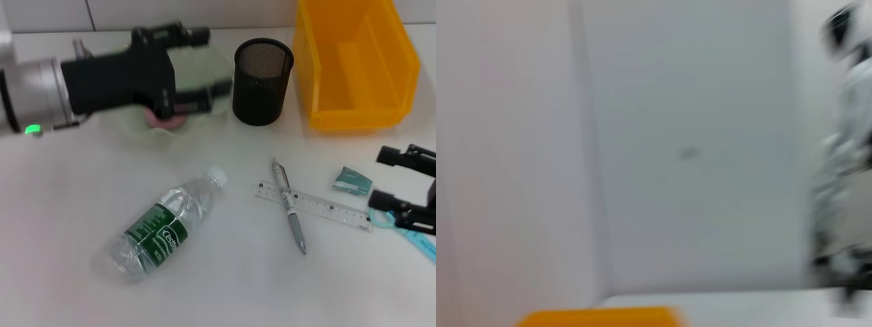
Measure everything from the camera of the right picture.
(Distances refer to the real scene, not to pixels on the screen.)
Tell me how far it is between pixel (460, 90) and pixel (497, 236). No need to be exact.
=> 182 mm
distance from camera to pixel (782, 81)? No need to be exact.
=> 748 mm
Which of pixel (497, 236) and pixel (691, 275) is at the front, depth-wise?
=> pixel (497, 236)
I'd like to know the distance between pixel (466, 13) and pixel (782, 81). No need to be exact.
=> 520 mm
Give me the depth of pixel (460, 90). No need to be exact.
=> 483 mm
